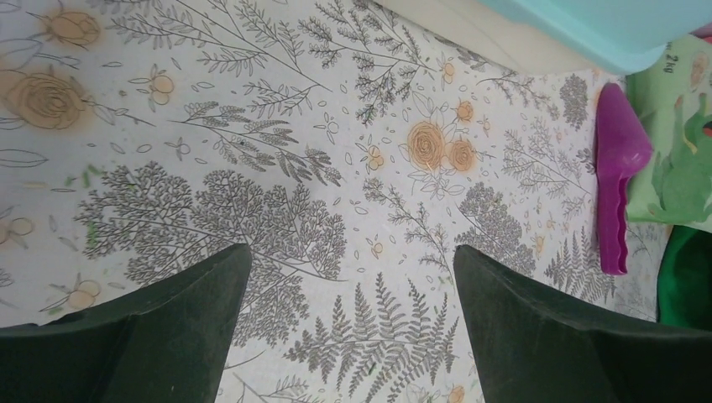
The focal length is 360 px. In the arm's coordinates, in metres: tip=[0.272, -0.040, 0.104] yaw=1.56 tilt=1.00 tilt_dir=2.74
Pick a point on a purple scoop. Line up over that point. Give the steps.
Purple scoop: at (624, 149)
Spot straight below the gripper: (278, 237)
Offset right in the picture ~ 0.390 m
Offset up in the picture ~ 0.088 m
Picture right, in the arm's axes = (cos(yaw), sin(yaw)) = (cos(1.56), sin(1.56)) = (0.011, 1.000)
Picture up, in the arm's axes = (-sin(yaw), cos(yaw)) = (-1.000, 0.011)
Move = offset right * picture right + offset up * picture up = 0.390 * (0.011, 1.000) + 0.088 * (-1.000, 0.011) = (-0.084, 0.391) m
New position = tip + move = (0.272, -0.040) + (-0.084, 0.391) = (0.188, 0.351) m
Length of the move = sqrt((-0.084)**2 + 0.391**2) = 0.400 m
Lined up already (within 0.02 m)? 0.400 >= 0.02, so no
